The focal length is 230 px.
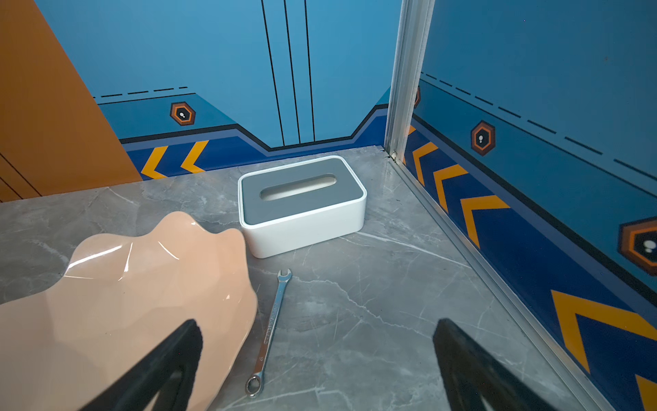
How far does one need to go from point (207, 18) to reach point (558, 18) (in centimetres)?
46.7

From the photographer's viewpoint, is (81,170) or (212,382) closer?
(212,382)

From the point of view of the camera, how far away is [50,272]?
327 millimetres

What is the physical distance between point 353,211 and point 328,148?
0.917 feet

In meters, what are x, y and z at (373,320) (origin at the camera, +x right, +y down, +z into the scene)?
(0.060, 0.128, 0.260)

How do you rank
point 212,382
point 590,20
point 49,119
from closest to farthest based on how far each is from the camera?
1. point 212,382
2. point 590,20
3. point 49,119

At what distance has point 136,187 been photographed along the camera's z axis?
0.47 m

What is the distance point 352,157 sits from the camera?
520 mm

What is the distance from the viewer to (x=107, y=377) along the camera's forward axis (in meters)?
0.23

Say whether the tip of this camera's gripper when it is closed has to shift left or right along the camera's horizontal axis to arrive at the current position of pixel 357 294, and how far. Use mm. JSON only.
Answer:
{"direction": "right", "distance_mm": 46}

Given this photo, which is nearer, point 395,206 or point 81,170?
point 395,206

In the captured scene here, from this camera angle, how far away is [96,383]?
22.1 centimetres

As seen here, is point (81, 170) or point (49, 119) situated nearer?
point (49, 119)

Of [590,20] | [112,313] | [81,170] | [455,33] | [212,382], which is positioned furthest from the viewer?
[81,170]

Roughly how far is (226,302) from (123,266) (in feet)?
0.47

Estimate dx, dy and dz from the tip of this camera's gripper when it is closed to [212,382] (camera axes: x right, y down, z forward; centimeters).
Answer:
(-8.6, 8.9, 9.2)

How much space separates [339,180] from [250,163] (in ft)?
0.93

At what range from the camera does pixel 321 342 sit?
245 millimetres

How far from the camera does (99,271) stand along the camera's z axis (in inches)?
10.71

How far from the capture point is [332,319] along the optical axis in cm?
26.2

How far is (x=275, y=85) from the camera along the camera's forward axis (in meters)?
0.46

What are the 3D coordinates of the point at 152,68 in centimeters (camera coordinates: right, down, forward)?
(-29.7, -21.5, 40.6)

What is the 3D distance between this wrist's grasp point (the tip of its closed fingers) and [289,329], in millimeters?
186

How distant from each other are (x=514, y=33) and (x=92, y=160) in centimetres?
73.7

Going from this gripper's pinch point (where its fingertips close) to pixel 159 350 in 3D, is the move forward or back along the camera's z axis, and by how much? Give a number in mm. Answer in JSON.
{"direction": "back", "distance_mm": 19}

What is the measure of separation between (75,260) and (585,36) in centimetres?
56.9

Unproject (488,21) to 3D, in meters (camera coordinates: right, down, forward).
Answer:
(0.224, -0.221, 0.306)
